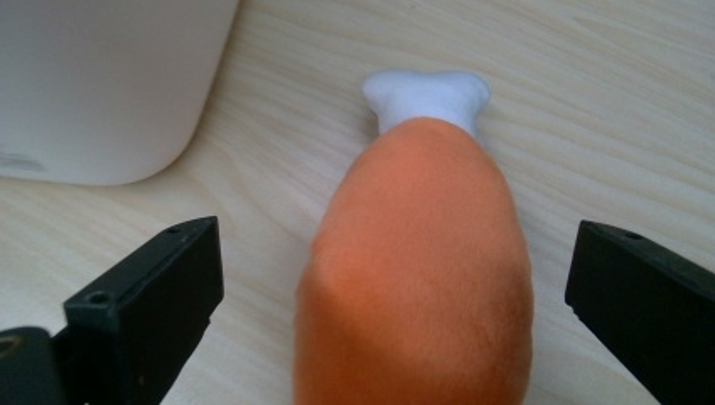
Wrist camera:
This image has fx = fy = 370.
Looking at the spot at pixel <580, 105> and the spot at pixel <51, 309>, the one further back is the spot at pixel <580, 105>.
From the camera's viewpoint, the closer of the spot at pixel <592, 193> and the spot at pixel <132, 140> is the spot at pixel <132, 140>.
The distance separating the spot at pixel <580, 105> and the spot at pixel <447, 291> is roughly 13.7 centimeters.
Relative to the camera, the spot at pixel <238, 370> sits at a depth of 13.5 centimeters.
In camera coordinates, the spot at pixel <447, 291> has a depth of 9.5 centimeters.
